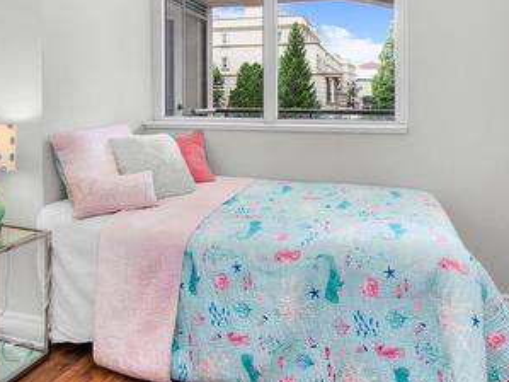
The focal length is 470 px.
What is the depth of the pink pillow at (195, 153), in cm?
314.5
